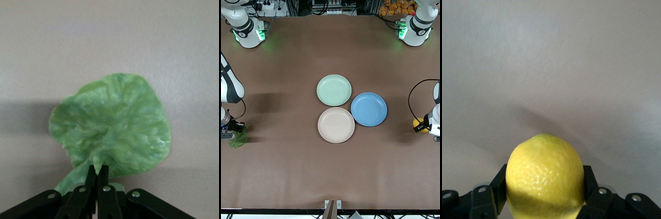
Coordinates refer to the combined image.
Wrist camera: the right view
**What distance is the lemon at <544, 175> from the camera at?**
Its depth is about 11.7 centimetres.

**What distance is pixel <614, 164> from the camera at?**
Its depth is about 19.2 centimetres.

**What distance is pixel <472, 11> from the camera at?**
Its depth is about 17.7 centimetres.

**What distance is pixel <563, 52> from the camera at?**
Its depth is about 17.8 centimetres.

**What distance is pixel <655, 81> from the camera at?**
Its depth is about 17.7 centimetres.

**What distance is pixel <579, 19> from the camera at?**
Its depth is about 17.3 centimetres.

